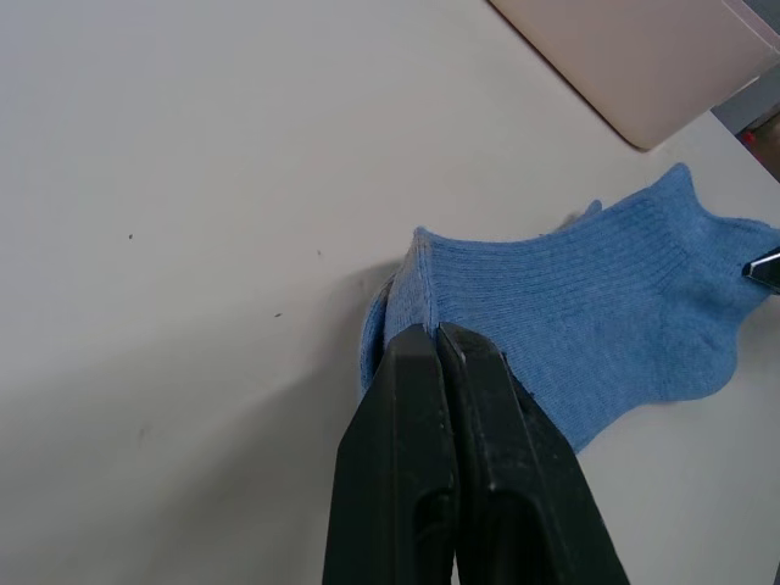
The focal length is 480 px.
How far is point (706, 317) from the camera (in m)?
0.201
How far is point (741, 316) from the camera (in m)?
0.206
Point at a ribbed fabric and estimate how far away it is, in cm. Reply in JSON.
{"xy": [616, 311], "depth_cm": 18.5}
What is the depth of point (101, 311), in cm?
11.6
